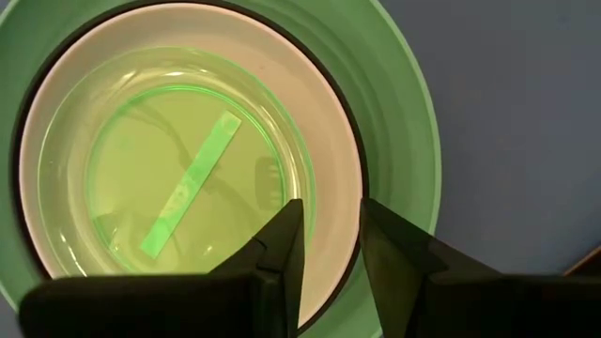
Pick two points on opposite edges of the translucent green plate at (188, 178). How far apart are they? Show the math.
Physical span ≈ 14.7 cm
Edges: (39, 163), (308, 156)
Apparent span = √((308 − 39)² + (163 − 156)²) = 269 px
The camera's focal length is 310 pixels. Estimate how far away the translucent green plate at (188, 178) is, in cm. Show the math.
Distance from the camera = focal length × physical span / apparent span = 310 × 14.7 / 269 = 16.9 cm
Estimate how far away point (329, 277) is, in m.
0.148
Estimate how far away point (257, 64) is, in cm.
15.3
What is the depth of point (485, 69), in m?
0.168
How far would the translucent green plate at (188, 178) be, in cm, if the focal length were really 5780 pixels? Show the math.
Distance from the camera = focal length × physical span / apparent span = 5780 × 14.7 / 269 = 315.9 cm
